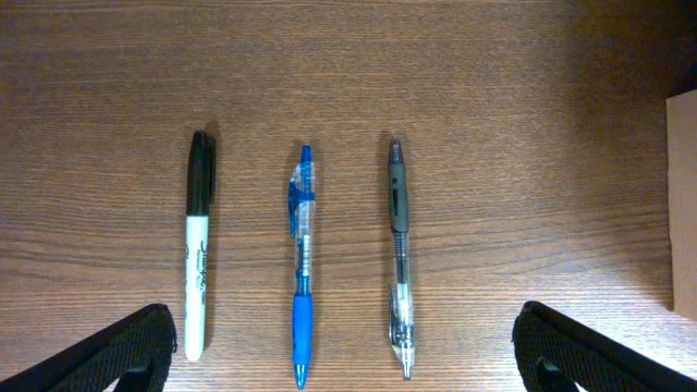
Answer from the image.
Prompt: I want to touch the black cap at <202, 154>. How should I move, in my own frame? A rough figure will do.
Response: About 86 mm to the left, 4 mm up and 126 mm forward.

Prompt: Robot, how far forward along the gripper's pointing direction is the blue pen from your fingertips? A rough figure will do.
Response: Looks like 119 mm.

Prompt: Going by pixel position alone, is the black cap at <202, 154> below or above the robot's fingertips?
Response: In the image, the black cap at <202, 154> is above the robot's fingertips.

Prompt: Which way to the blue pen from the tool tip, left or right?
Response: That's left.

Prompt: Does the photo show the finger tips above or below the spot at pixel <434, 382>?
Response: The finger tips appear above the spot at pixel <434, 382> in the photo.

